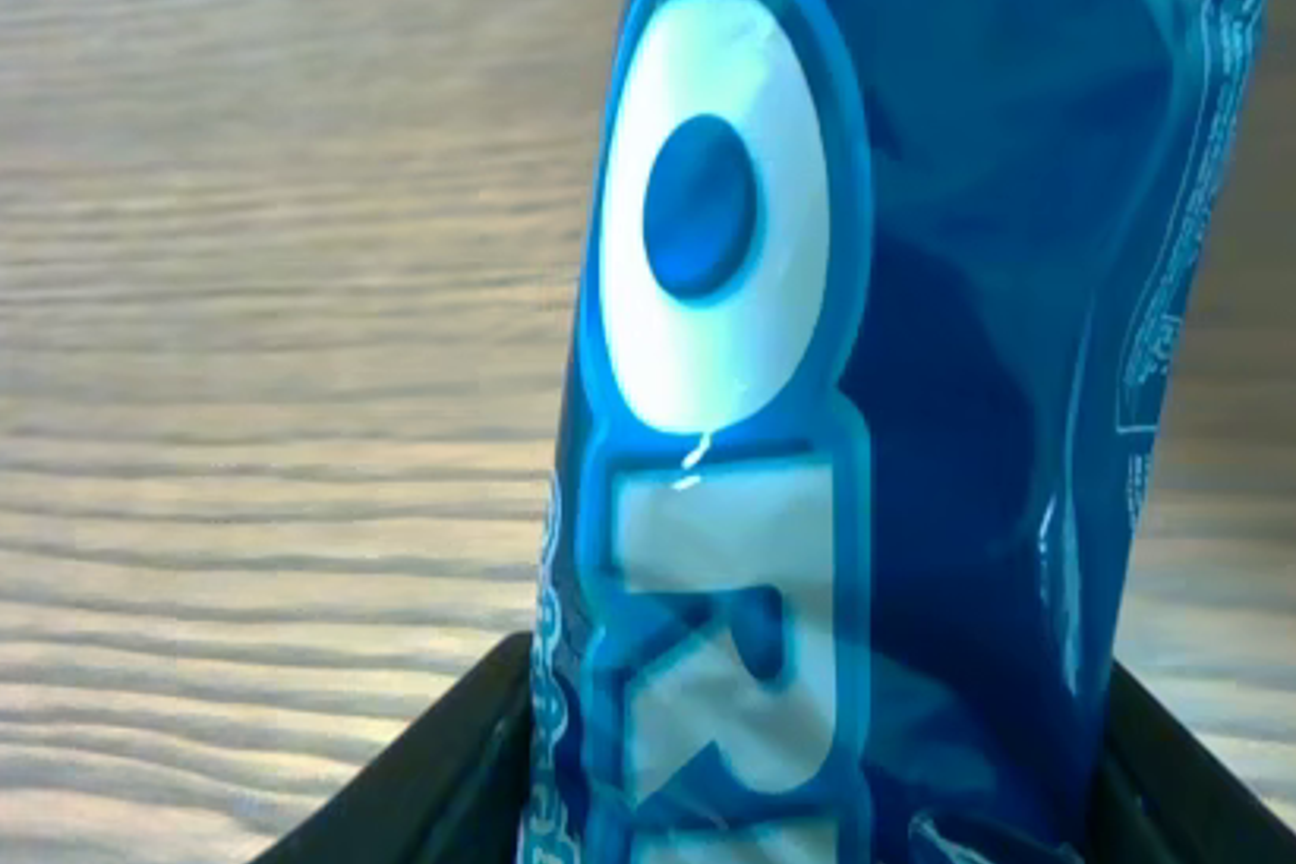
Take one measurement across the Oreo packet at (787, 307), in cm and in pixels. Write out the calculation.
Physical size ≈ 4.0 cm
Endpoints: (580, 277), (1167, 363)
Apparent size = √((1167 − 580)² + (363 − 277)²) = 593 px
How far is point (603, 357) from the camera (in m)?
0.07
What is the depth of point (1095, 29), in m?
0.06
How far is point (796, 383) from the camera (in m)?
0.06
